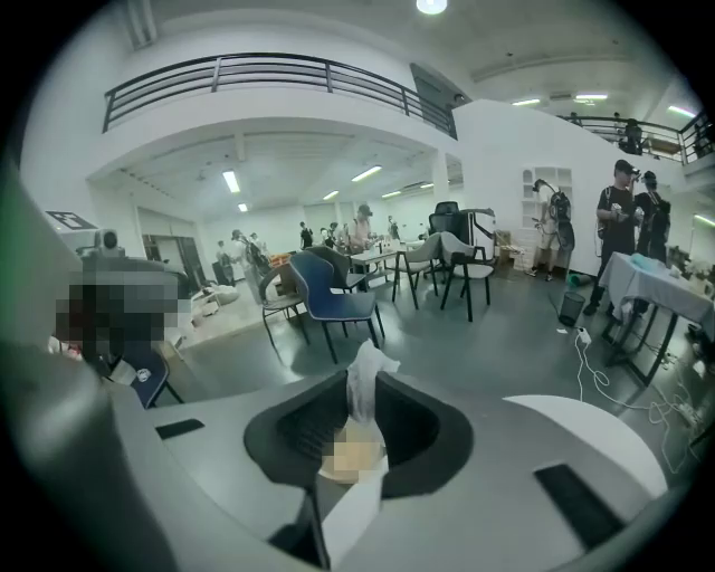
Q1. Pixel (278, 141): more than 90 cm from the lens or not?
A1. Yes.

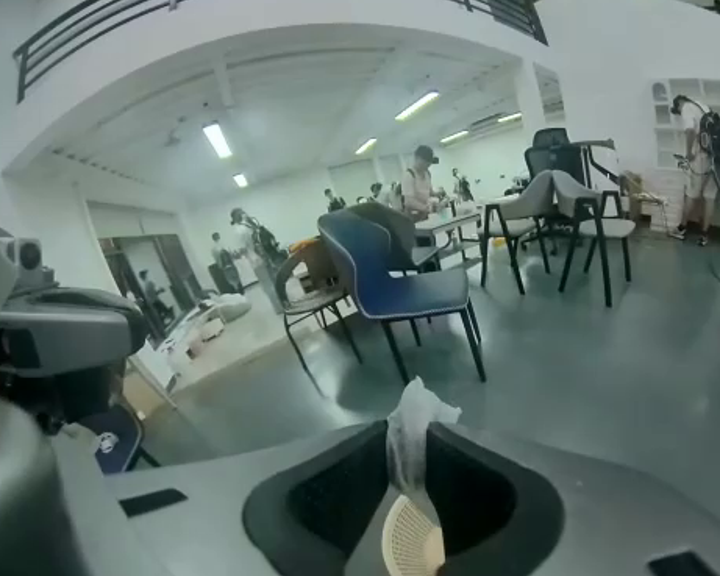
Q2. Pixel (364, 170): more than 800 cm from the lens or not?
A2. No.

